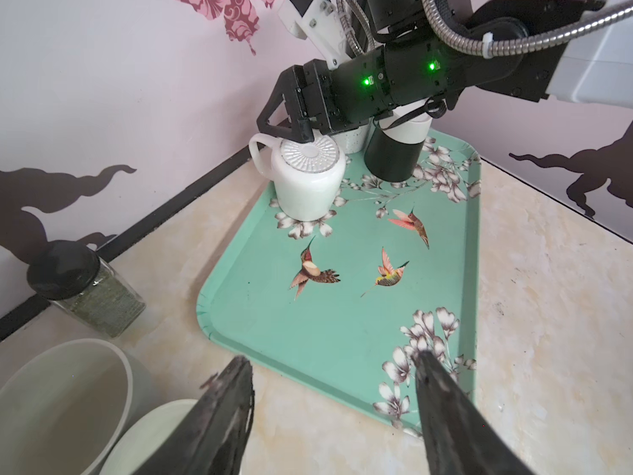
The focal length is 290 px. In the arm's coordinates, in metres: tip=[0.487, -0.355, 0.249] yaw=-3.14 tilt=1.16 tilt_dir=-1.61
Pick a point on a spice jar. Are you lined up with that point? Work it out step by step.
Spice jar: pixel (71, 278)
Spot straight below the gripper: (301, 432)
Gap right in the picture ≈ -0.185 m
Gap up in the picture ≈ 0.082 m
Picture right, in the arm's axes = (cos(yaw), sin(yaw)) = (cos(-3.14), sin(-3.14)) = (-1.000, -0.002)
Picture up, in the arm's axes = (-sin(yaw), cos(yaw)) = (0.002, -1.000)
Move = gap right × picture right + gap up × picture up = -0.185 × (-1.000, -0.002) + 0.082 × (0.002, -1.000) = (0.185, -0.082) m
Goal = tip + move = (0.487, -0.355) + (0.185, -0.082) = (0.672, -0.437) m
Length of the move = √(0.185² + (-0.082)²) = 0.202 m
Lined up (within 0.02 m)? 0.202 ≥ 0.02, so no
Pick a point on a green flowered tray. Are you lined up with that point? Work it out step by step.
Green flowered tray: pixel (309, 302)
Spot straight below the gripper: (301, 432)
Gap right in the picture ≈ 0.003 m
Gap up in the picture ≈ 0.114 m
Picture right, in the arm's axes = (cos(yaw), sin(yaw)) = (cos(-3.14), sin(-3.14)) = (-1.000, -0.002)
Picture up, in the arm's axes = (-sin(yaw), cos(yaw)) = (0.002, -1.000)
Move = gap right × picture right + gap up × picture up = 0.003 × (-1.000, -0.002) + 0.114 × (0.002, -1.000) = (-0.003, -0.114) m
Goal = tip + move = (0.487, -0.355) + (-0.003, -0.114) = (0.484, -0.469) m
Length of the move = √((-0.003)² + (-0.114)²) = 0.114 m
Lined up (within 0.02 m)? 0.114 ≥ 0.02, so no
